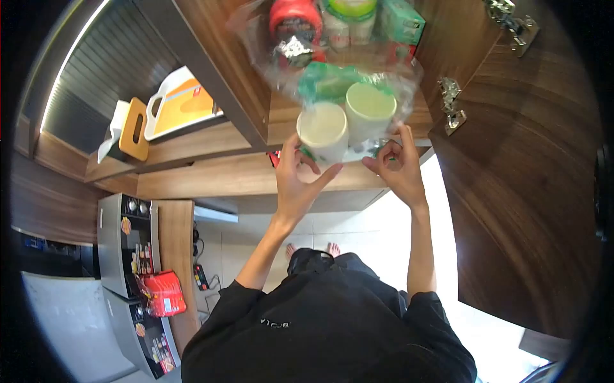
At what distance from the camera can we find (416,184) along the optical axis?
0.915ft

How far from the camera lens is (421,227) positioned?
298mm

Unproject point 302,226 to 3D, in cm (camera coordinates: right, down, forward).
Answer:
(-6.2, 27.8, 150.1)

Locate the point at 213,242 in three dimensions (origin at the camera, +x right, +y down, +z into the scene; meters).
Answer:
(-0.862, 0.464, 1.542)

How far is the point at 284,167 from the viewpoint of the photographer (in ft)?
0.969

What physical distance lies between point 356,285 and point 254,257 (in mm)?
267

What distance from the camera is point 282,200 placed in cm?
31.0

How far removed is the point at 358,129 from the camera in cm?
27.0

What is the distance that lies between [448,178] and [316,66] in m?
0.299

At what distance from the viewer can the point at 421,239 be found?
306mm

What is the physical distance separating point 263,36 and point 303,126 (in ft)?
0.796

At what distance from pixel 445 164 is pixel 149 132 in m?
0.747

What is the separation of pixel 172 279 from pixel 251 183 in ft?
2.076

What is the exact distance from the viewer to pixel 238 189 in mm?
861

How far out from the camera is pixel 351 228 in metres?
1.526

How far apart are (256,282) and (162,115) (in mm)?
628

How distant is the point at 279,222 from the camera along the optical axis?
316 mm

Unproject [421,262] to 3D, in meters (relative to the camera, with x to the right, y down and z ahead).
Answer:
(0.214, 0.140, 0.318)
